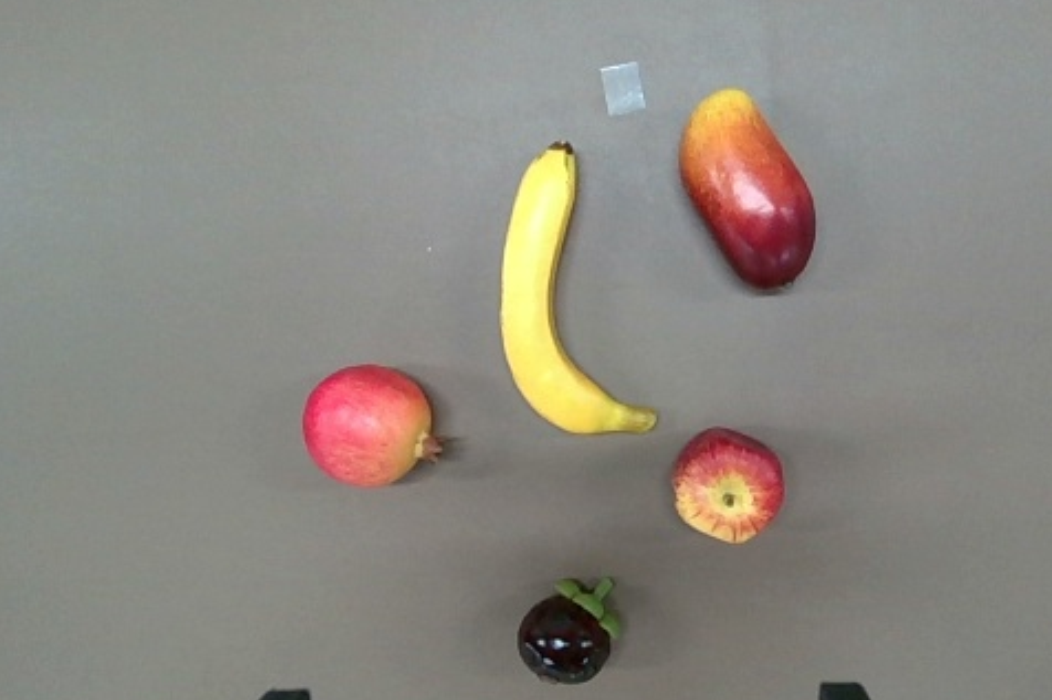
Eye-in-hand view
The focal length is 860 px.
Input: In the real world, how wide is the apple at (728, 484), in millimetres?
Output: 69
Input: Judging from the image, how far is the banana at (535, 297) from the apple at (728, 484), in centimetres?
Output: 16.5
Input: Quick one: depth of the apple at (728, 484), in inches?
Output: 20.3
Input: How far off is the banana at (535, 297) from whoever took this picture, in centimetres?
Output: 53.4
